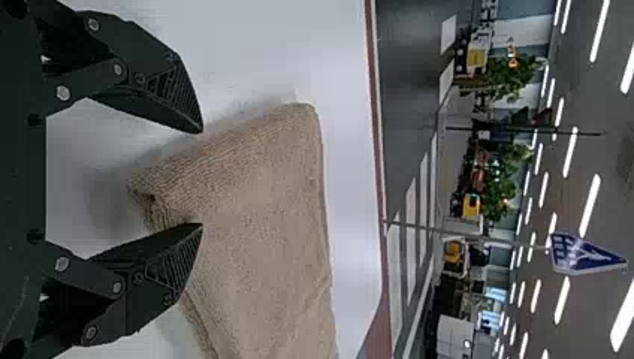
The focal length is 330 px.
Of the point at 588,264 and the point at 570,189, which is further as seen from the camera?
the point at 570,189

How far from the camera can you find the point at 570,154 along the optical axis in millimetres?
7448

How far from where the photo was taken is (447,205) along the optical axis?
28.255 ft

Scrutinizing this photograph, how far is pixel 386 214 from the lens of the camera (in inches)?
146.29

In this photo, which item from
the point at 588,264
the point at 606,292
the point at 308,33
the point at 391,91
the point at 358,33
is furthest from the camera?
the point at 606,292

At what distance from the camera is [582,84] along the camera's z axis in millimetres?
7186

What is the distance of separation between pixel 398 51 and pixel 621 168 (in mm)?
3865

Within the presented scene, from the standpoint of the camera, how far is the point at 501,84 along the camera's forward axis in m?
7.706

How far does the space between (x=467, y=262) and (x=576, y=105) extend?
457.9 centimetres

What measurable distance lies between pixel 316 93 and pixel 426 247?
22.066ft

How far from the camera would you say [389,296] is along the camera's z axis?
4200mm

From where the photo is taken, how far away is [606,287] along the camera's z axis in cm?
472.6

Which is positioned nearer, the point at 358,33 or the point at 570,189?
the point at 358,33

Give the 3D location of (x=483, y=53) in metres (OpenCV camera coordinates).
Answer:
(3.899, -2.931, 7.526)

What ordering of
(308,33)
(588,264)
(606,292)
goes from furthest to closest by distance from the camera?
(606,292)
(588,264)
(308,33)

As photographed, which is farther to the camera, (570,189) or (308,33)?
(570,189)

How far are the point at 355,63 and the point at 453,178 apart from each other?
9644 millimetres

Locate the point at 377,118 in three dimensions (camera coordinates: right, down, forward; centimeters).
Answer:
(58.1, -57.1, 312.4)

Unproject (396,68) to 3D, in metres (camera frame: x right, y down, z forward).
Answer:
(0.892, -1.231, 3.611)

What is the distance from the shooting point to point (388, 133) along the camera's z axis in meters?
3.527

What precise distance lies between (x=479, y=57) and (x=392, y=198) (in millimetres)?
5646

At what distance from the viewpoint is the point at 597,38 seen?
6.582 m

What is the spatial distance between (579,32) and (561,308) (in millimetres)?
6697
